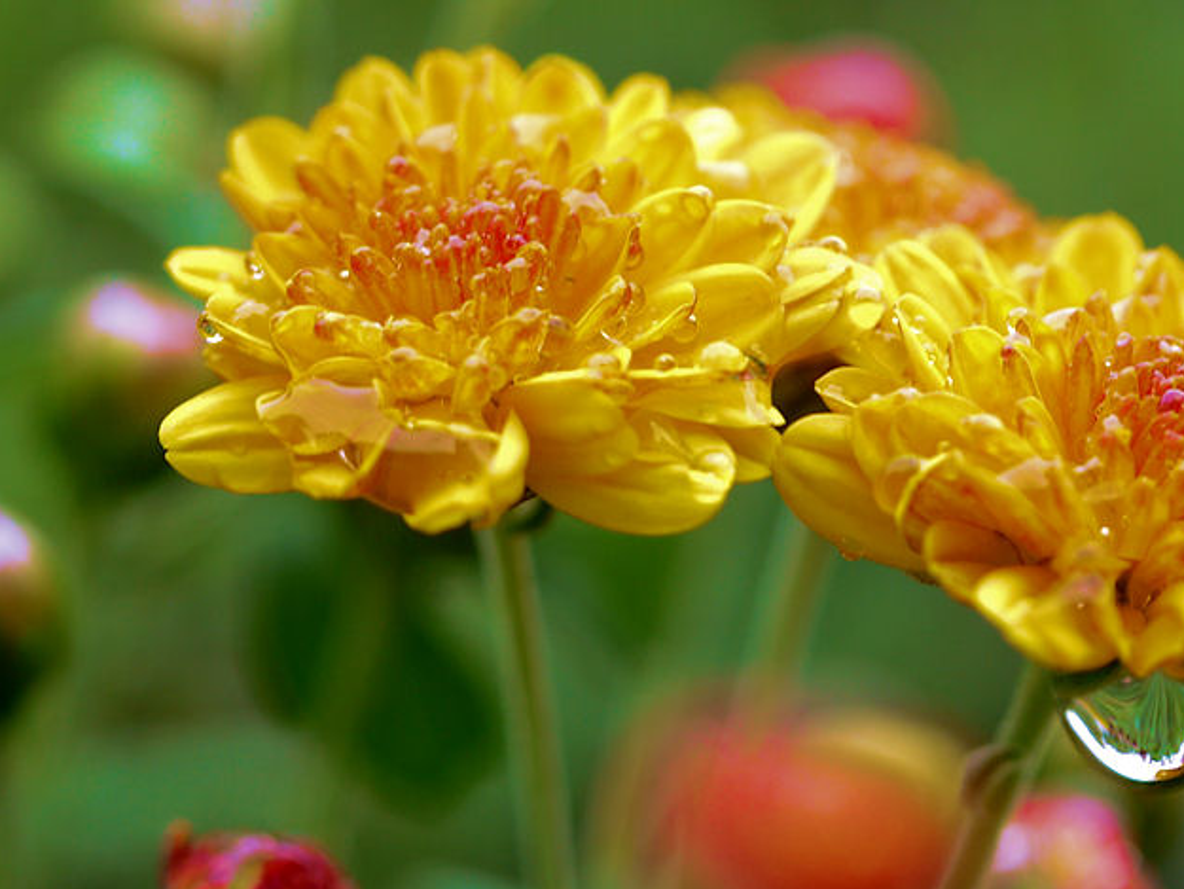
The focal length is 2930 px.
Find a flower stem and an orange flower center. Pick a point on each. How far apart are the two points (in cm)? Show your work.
Flower stem: at (542, 802), depth: about 16.5 cm
Orange flower center: at (457, 245), depth: about 14.5 cm
Gap across the image: about 2.9 cm
Depth gap = 16.5 - 14.5 = 2.0 cm
Total distance = sqrt(gap across the image^2 + depth gap^2) = sqrt(2.9^2 + 2.0^2) = 3.5 cm
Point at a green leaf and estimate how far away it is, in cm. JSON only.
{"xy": [372, 668], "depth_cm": 19.7}
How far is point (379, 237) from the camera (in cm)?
14.7
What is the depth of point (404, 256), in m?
0.145
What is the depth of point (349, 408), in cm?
13.9
